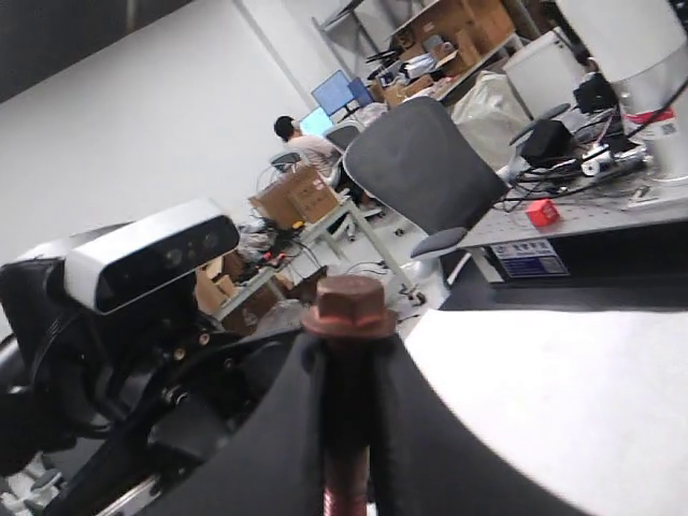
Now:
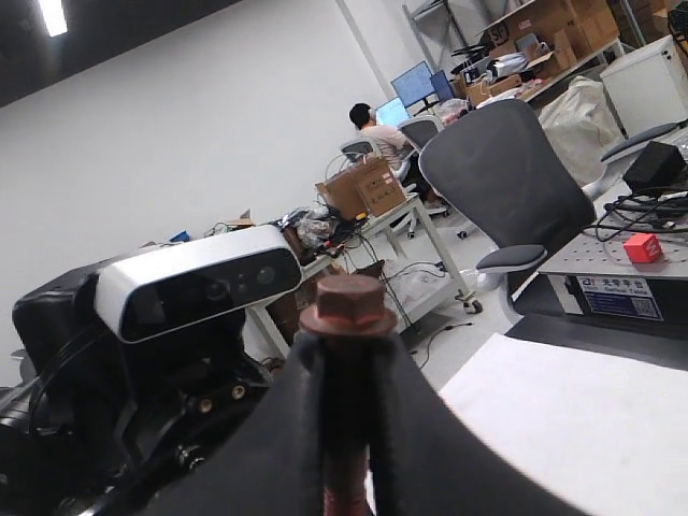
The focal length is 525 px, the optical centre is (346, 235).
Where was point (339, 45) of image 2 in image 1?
[254, 62]
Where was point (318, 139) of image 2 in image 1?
[246, 156]
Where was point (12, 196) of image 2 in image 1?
out of view
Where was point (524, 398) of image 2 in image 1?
[458, 359]
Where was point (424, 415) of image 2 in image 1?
on the gripper
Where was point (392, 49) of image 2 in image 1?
[308, 61]
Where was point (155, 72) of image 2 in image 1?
[67, 106]
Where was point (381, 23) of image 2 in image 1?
[293, 37]
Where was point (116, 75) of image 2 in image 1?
[26, 114]
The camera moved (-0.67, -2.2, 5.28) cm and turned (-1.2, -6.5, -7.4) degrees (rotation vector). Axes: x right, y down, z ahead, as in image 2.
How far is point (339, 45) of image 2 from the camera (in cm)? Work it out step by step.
Same point in image 1: (254, 62)
Lens distortion: small
Corrected for the turn = (254, 62) rotated by (1.2, 6.5, 7.4) degrees = (337, 45)
Disparity in x = 337 − 339 = -2 px, too small to triangulate
Depth ≈ 388.5 cm
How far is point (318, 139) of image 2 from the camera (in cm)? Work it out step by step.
Same point in image 1: (246, 156)
Lens distortion: small
Corrected for the turn = (246, 156) rotated by (1.2, 6.5, 7.4) degrees = (318, 138)
Disparity in y = 138 − 139 = -1 px, too small to triangulate
Depth ≈ 377.4 cm
